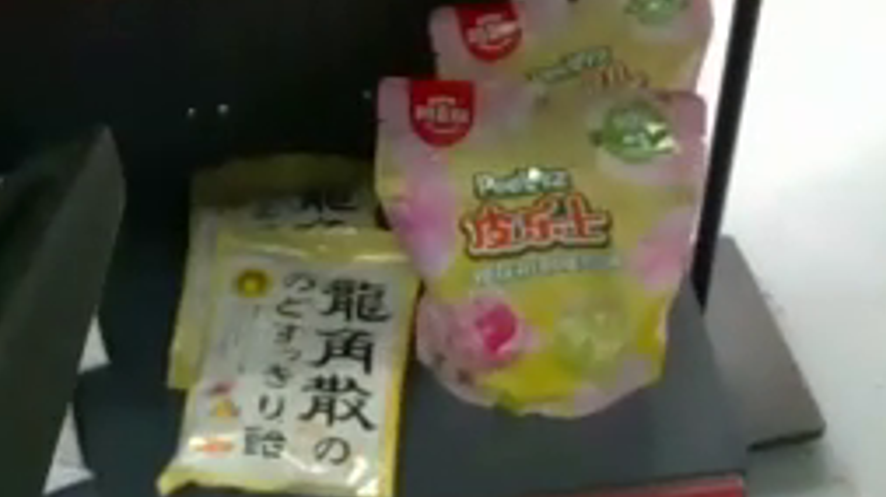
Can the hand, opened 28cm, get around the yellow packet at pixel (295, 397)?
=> yep
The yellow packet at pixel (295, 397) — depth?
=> 69cm
